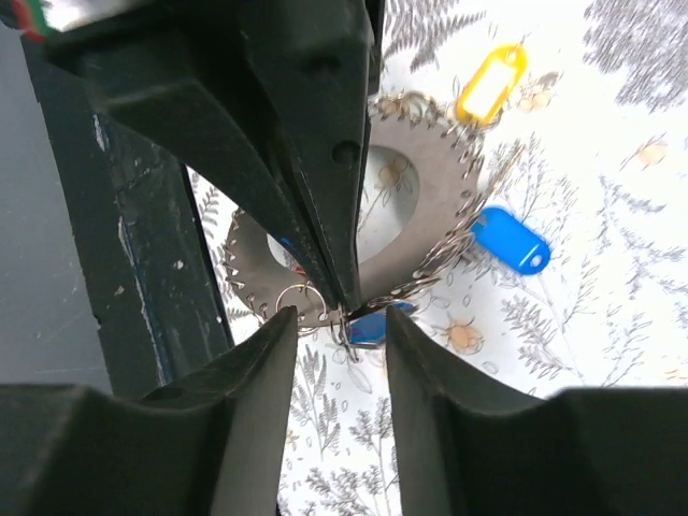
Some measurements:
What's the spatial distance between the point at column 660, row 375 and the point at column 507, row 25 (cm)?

20.0 centimetres

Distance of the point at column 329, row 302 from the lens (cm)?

16.6 centimetres

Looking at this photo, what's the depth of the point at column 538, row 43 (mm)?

225 millimetres

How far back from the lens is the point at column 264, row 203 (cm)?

12.4 centimetres

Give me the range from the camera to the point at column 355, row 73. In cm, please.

8.5 centimetres

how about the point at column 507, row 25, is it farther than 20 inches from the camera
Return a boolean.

False

